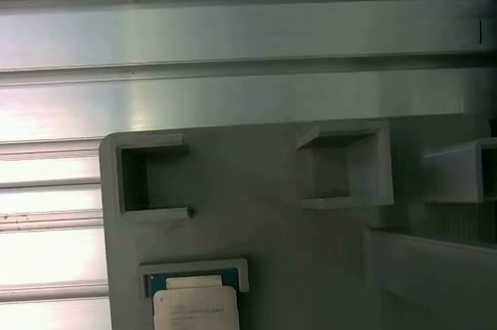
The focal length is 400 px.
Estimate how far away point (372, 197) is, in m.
0.179
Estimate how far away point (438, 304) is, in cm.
15.1
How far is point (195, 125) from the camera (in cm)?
21.7
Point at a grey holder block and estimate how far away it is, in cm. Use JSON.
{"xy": [350, 152], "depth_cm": 20.7}
